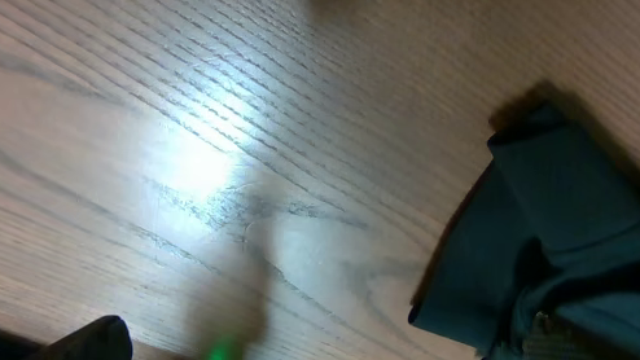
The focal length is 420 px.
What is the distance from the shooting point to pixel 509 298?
0.836 ft

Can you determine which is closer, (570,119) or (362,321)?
(570,119)

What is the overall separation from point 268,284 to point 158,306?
0.076 metres

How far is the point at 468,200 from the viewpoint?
23.3 cm

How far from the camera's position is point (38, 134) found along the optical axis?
0.217 m

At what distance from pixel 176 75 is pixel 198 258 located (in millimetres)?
111

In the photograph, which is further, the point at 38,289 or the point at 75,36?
the point at 38,289

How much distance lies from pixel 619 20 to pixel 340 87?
0.130 meters

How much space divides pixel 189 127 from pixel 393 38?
0.356 ft

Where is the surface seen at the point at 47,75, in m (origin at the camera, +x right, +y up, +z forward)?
(-0.130, 0.050, 0.202)

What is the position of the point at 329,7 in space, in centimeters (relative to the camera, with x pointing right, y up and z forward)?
(0.4, 7.6, 18.6)

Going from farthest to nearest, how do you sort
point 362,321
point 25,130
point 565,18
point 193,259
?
1. point 362,321
2. point 193,259
3. point 25,130
4. point 565,18

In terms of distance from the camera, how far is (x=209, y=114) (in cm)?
21.1

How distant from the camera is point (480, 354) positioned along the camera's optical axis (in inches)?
11.50

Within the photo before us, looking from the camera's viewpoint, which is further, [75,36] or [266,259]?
[266,259]

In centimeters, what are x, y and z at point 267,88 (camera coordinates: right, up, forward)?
(-2.5, 4.4, 20.4)

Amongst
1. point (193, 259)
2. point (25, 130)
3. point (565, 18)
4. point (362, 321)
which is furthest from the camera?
point (362, 321)

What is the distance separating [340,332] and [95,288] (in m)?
0.161

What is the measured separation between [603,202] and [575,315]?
65mm

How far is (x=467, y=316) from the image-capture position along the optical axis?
0.258 m

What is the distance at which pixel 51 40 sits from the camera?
0.195 metres

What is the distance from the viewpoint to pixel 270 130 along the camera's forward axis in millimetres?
214

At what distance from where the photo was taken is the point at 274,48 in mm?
195
